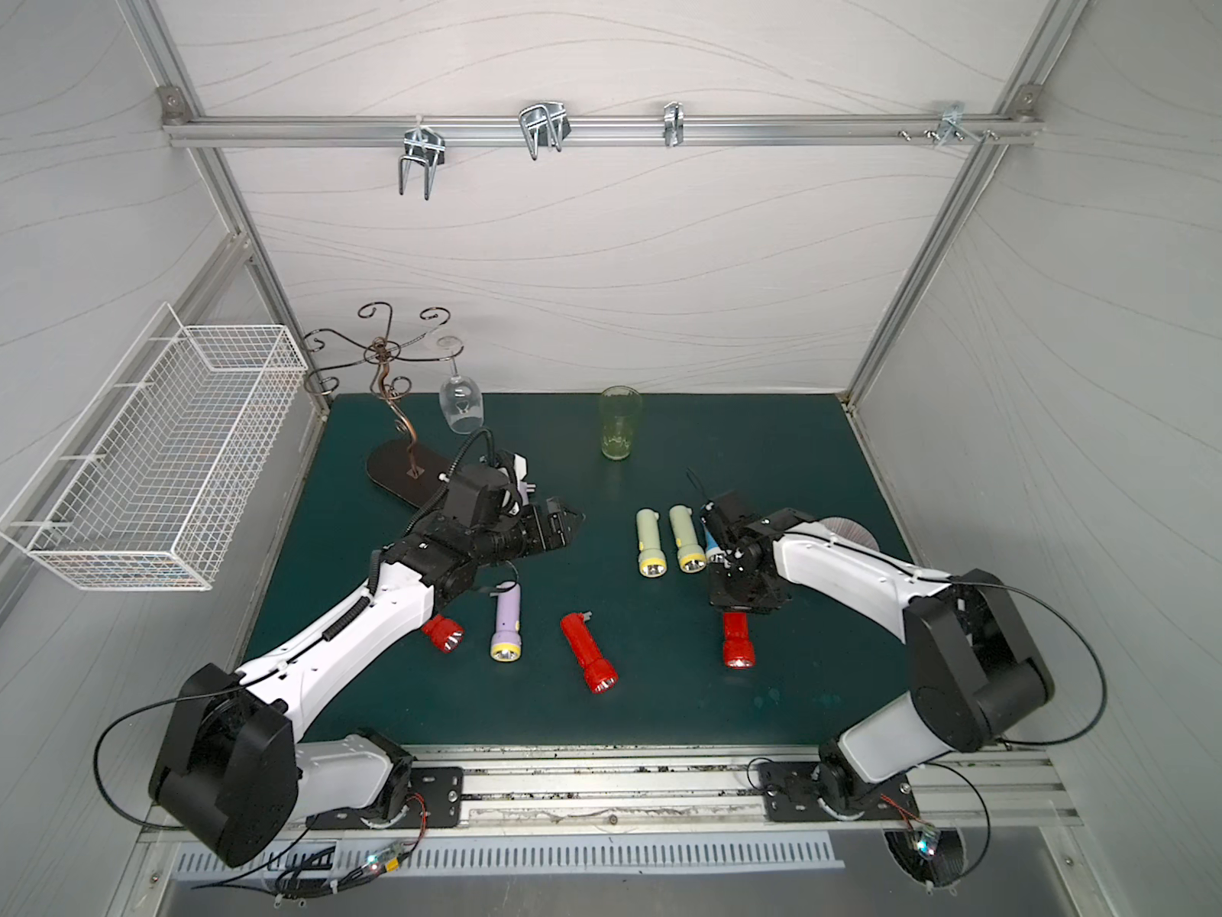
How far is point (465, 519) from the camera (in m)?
0.63
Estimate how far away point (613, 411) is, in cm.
107.2
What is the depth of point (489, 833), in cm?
73.2
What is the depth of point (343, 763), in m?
0.56
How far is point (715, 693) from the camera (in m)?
0.85
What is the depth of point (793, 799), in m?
0.75
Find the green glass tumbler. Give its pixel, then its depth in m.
(620, 406), 1.070 m
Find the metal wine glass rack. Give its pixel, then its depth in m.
(381, 353), 0.859 m
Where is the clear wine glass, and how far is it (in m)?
(463, 397), 0.915 m
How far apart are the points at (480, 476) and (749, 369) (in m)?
0.79
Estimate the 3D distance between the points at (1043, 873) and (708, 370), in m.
0.93
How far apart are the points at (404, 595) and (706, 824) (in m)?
0.53
